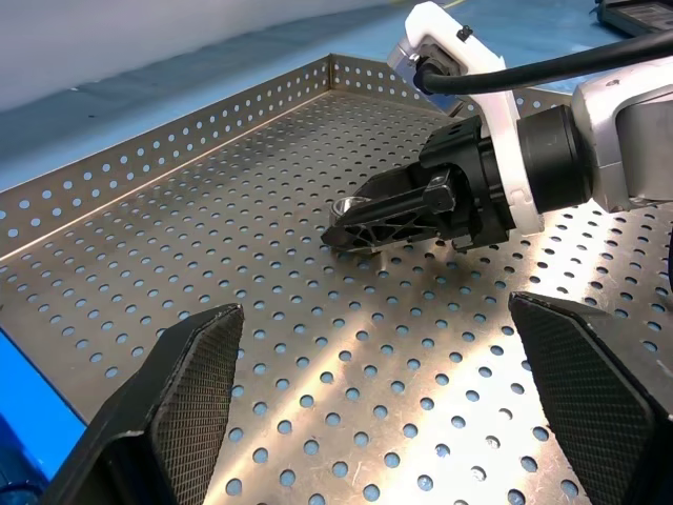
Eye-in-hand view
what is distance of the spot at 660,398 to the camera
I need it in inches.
2.3 in.
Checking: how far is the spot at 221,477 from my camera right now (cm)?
16.6 cm.
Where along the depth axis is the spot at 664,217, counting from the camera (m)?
0.290 m.
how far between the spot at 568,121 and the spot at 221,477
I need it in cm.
21.2 cm.
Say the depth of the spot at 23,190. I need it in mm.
265 mm.
